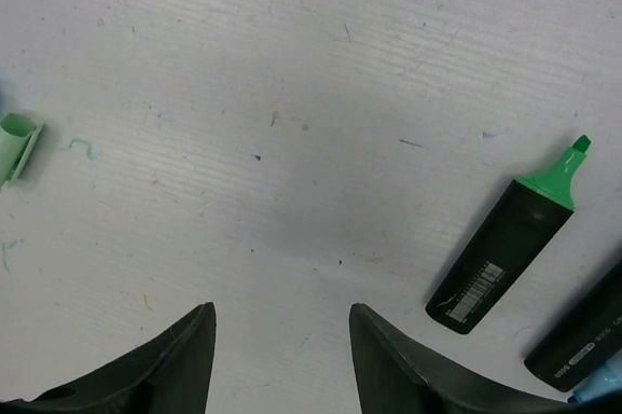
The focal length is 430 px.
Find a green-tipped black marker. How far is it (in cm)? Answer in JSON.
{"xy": [537, 204], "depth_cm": 17.1}
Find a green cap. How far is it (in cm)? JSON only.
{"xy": [551, 182], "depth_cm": 17.0}
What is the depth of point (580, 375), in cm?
19.4
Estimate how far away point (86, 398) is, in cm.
6.4
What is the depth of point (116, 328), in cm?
25.7
